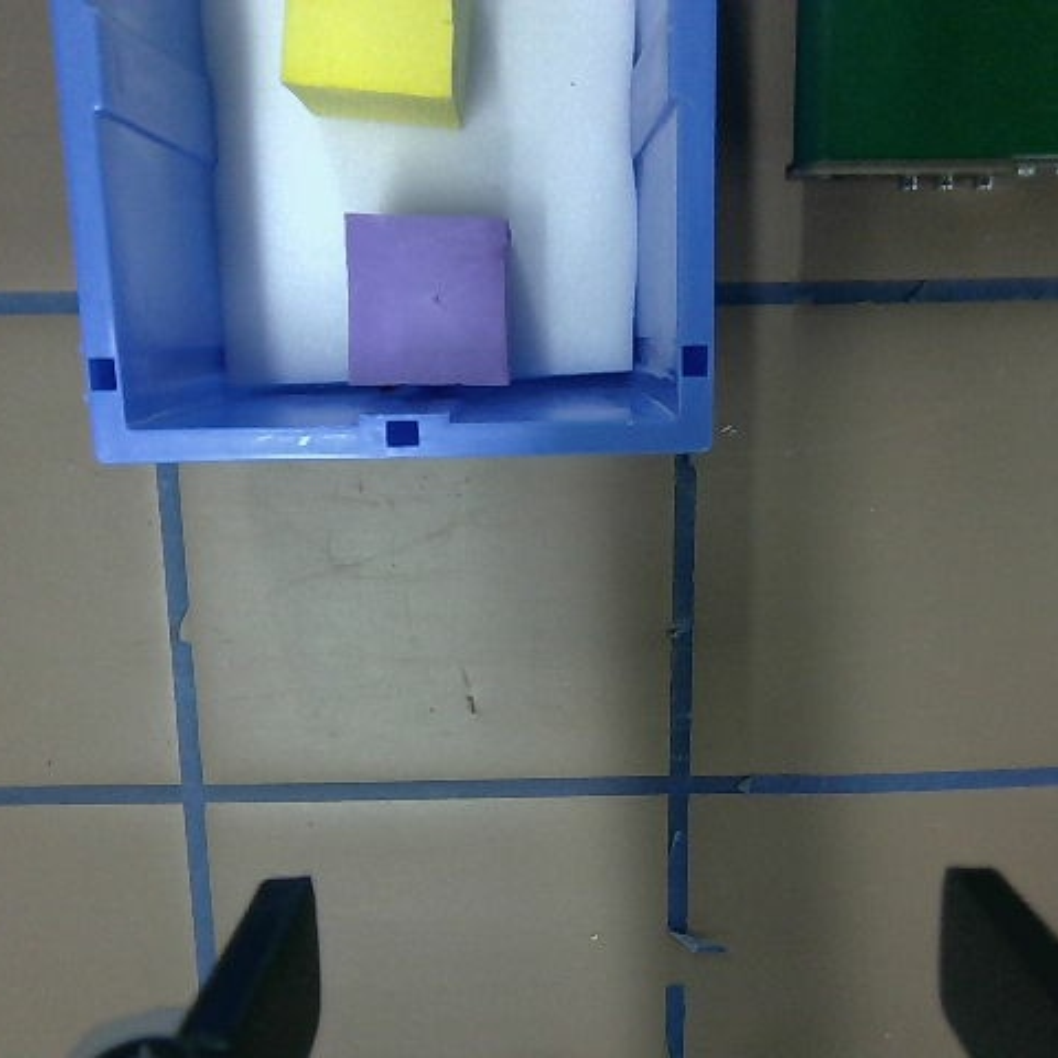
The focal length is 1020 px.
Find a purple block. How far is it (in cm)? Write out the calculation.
Pixel: (428, 296)
Edge pixels: (427, 217), (427, 384)
Apparent span = 384 − 217 = 167 px
Real span ≈ 6.3 cm
Distance from the camera = focal length × real span / apparent span = 1020 × 6.3 / 167 = 38.5 cm
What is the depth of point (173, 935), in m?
0.529
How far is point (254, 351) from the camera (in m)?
0.432
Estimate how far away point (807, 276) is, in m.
0.457
